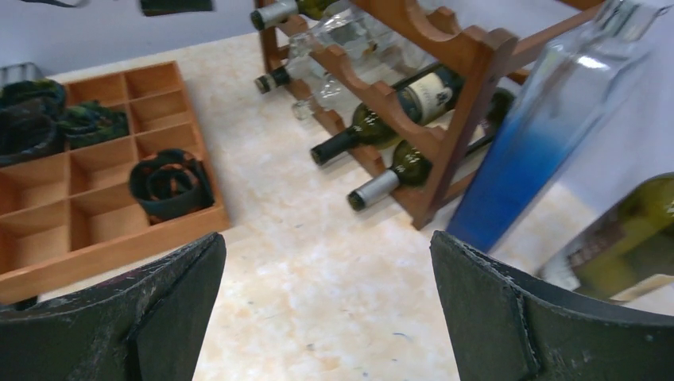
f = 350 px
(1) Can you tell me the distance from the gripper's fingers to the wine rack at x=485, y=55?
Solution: approx 0.21 m
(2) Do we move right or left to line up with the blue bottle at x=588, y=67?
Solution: Easy: right.
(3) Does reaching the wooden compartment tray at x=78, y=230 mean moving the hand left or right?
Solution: Left!
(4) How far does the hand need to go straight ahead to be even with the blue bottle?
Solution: The blue bottle is 0.13 m ahead.
